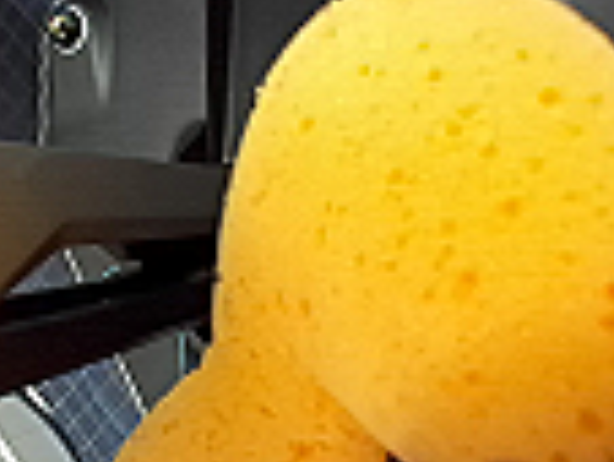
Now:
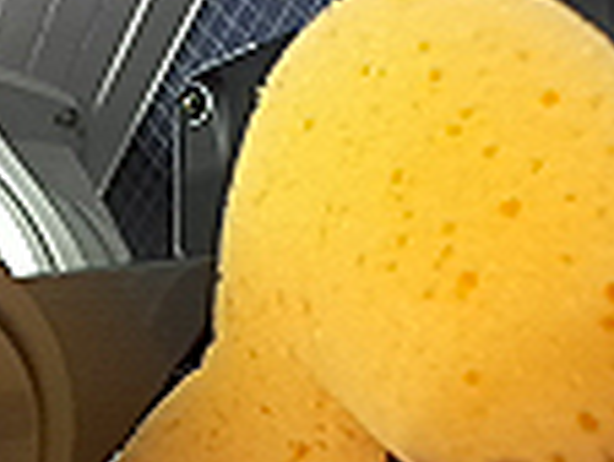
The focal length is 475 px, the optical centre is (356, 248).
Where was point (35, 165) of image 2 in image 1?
out of view
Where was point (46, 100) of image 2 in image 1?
out of view
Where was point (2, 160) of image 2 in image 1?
out of view
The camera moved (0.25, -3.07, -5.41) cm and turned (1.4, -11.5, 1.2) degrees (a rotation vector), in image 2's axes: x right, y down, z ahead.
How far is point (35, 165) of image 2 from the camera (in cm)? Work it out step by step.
Same point in image 1: out of view, so can't triangulate
Depth by eye ≈ 87.7 cm
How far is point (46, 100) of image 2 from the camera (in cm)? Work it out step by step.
Same point in image 1: out of view, so can't triangulate
Depth by eye ≈ 88.7 cm
